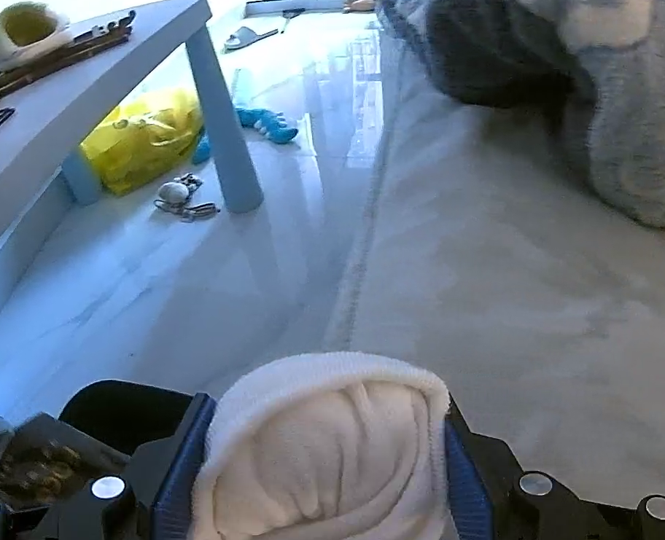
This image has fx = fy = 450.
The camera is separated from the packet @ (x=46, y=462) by 153 mm.
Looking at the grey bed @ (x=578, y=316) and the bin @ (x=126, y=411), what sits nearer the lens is the grey bed.
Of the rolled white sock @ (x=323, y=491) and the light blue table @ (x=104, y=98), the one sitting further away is the light blue table.
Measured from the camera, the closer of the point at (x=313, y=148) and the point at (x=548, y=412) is the point at (x=548, y=412).
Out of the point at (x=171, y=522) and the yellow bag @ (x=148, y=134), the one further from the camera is the yellow bag @ (x=148, y=134).
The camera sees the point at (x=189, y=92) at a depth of 1119 mm.
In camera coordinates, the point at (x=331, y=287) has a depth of 781 mm.
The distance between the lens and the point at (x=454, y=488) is 91 mm.
